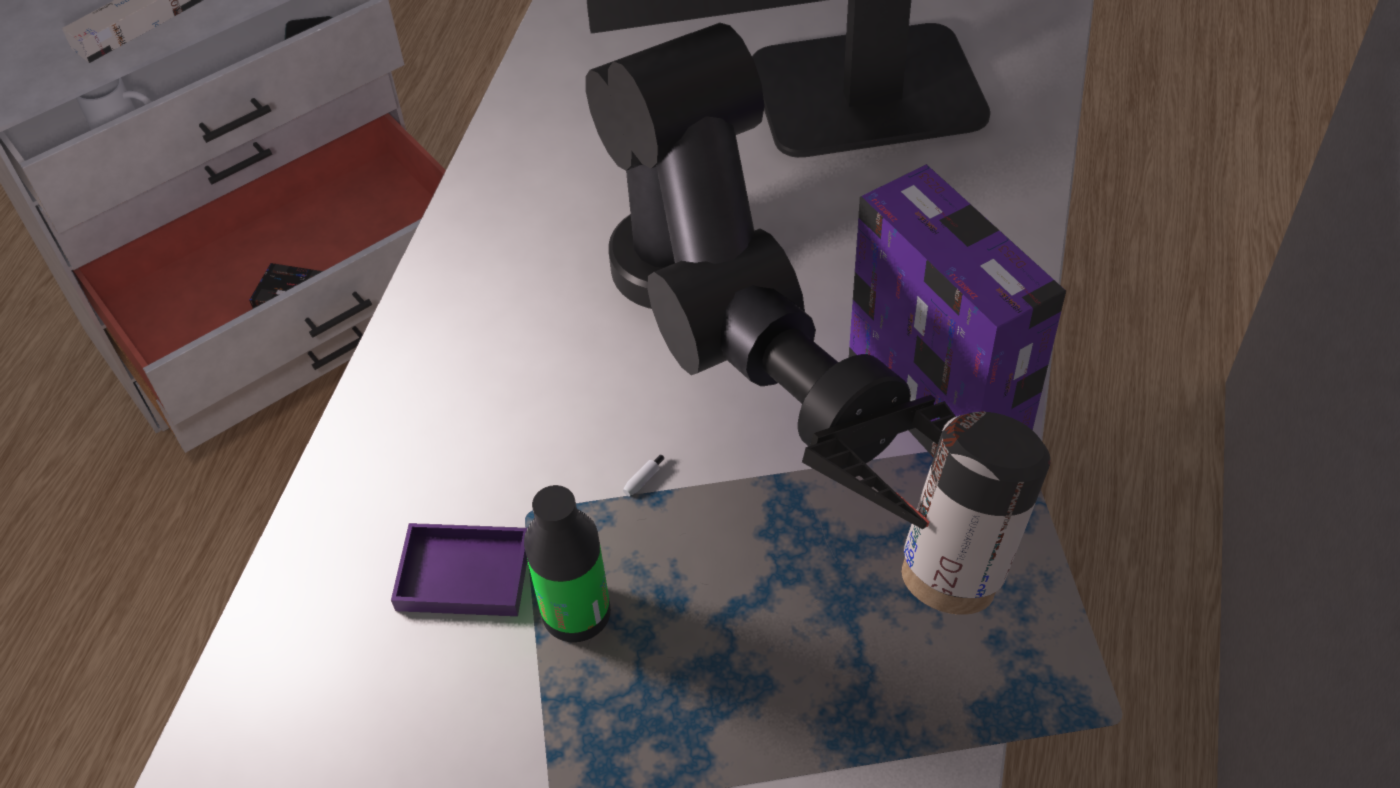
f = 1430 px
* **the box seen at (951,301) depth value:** 104 cm.
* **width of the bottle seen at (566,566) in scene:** 5 cm.
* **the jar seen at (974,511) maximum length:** 14 cm.
